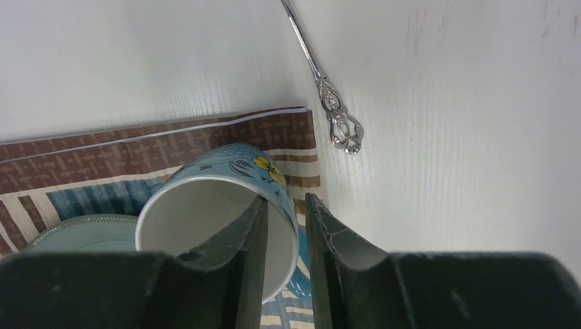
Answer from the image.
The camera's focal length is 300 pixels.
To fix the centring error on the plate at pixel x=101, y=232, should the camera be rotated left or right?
left
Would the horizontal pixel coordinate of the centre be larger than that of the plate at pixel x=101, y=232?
yes
